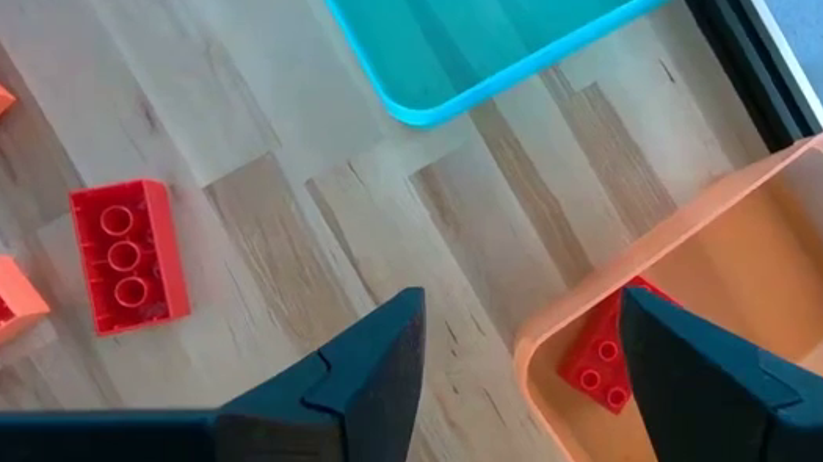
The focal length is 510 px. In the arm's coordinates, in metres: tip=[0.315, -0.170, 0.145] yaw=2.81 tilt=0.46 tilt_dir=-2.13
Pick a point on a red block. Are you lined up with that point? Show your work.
Red block: pixel (604, 360)
Spot straight below the gripper: (469, 283)
Offset right in the image: about 0.064 m
Offset up in the image: about -0.037 m
Image right, in the arm's axes = (cos(yaw), sin(yaw)) = (cos(2.81), sin(2.81)) = (-0.946, 0.326)
Image up, in the arm's axes = (-sin(yaw), cos(yaw)) = (-0.326, -0.946)
Move = offset right * image right + offset up * image up = 0.064 * (-0.946, 0.326) + (-0.037) * (-0.326, -0.946) = (-0.048, 0.056) m
Goal = tip + move = (0.315, -0.170) + (-0.048, 0.056) = (0.267, -0.114) m
Distance to move = sqrt((-0.048)^2 + 0.056^2) = 0.074 m
Lined up (within 0.02 m)? 0.074 >= 0.02, so no
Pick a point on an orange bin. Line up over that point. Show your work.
Orange bin: pixel (784, 252)
Spot straight below the gripper: (469, 283)
Offset right in the image: about 0.179 m
Offset up in the image: about 0.016 m
Image right, in the arm's axes = (cos(yaw), sin(yaw)) = (cos(2.81), sin(2.81)) = (-0.946, 0.326)
Image up, in the arm's axes = (-sin(yaw), cos(yaw)) = (-0.326, -0.946)
Move = offset right * image right + offset up * image up = 0.179 * (-0.946, 0.326) + 0.016 * (-0.326, -0.946) = (-0.175, 0.043) m
Goal = tip + move = (0.315, -0.170) + (-0.175, 0.043) = (0.140, -0.127) m
Distance to move = sqrt((-0.175)^2 + 0.043^2) = 0.180 m
Lined up before moving (within 0.02 m)? 0.180 >= 0.02, so no
